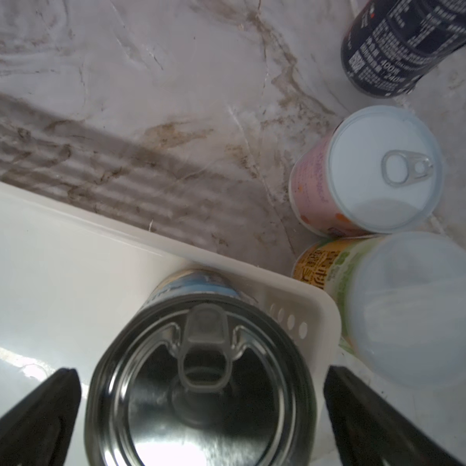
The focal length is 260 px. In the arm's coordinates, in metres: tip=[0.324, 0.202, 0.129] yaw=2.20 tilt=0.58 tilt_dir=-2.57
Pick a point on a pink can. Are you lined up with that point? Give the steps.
Pink can: pixel (366, 181)
Where the gripper would land: (205, 375)
Gap right in the image ~ 0.100 m
Gap up in the image ~ 0.087 m
Image right, in the arm's axes = (cos(yaw), sin(yaw)) = (cos(2.20), sin(2.20)) = (-0.589, 0.808)
Image up, in the arm's axes = (-sin(yaw), cos(yaw)) = (-0.808, -0.589)
Move = gap right * image right + gap up * image up = 0.100 * (-0.589, 0.808) + 0.087 * (-0.808, -0.589) = (-0.129, 0.030) m
Goal = tip + move = (0.324, 0.202) + (-0.129, 0.030) = (0.195, 0.232) m
Length of the move = sqrt((-0.129)**2 + 0.030**2) = 0.132 m
Lined up (within 0.02 m)? 0.132 >= 0.02, so no
